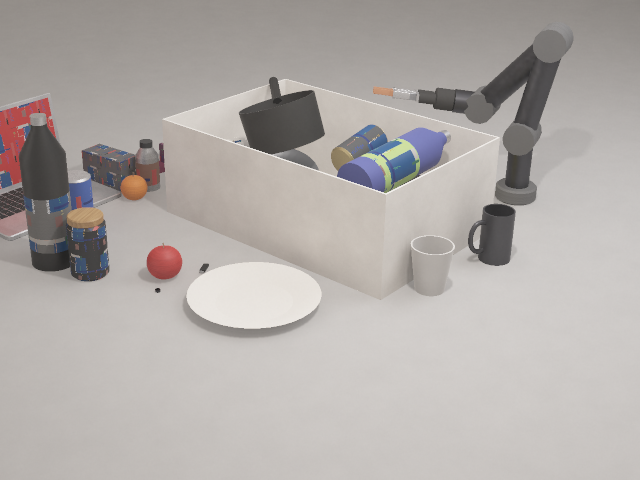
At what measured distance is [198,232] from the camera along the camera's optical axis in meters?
2.135

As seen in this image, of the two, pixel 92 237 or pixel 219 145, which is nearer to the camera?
pixel 92 237

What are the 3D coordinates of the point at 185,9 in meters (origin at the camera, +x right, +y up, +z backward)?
(-0.538, 0.922, -3.952)

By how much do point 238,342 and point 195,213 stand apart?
19.70 inches

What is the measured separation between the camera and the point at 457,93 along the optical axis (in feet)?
7.699

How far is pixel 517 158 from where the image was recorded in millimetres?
2261

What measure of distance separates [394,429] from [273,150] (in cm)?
76.1

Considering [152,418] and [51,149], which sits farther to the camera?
[51,149]

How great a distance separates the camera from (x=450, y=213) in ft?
6.551

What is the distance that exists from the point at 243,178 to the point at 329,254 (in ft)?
0.820

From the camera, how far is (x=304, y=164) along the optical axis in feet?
7.324

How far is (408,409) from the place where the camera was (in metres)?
1.574

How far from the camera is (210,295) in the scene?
1.874m

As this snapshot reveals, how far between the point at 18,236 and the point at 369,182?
2.529ft

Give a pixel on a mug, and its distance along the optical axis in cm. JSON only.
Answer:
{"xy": [494, 234], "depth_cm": 199.1}

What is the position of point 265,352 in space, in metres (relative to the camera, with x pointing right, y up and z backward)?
(-0.095, -0.195, -1.715)

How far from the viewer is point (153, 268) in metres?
1.911
